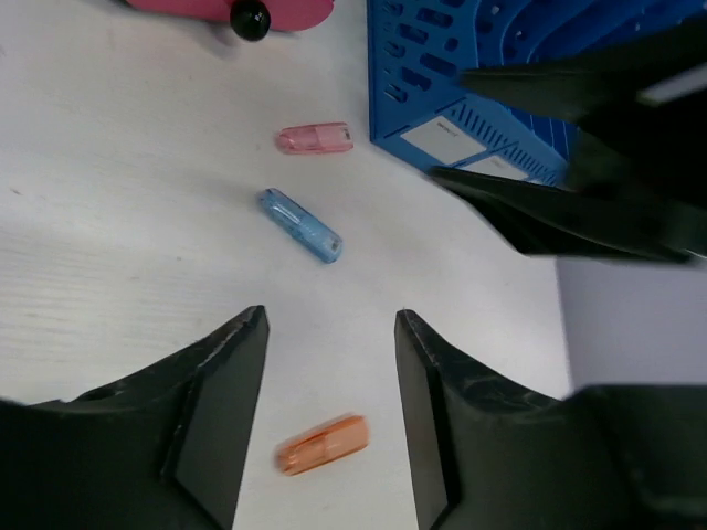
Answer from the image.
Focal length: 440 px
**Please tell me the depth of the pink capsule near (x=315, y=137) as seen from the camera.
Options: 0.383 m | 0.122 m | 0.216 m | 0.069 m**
0.383 m

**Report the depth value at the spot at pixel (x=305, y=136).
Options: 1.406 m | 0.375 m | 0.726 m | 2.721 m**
0.375 m

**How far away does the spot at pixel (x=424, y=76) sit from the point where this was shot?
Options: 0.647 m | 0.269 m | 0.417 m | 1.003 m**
0.417 m

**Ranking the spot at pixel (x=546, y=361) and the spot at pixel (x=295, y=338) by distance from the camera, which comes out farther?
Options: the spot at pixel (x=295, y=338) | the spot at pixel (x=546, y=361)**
the spot at pixel (x=546, y=361)

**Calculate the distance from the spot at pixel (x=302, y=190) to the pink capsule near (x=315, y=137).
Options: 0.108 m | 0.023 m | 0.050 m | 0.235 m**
0.050 m

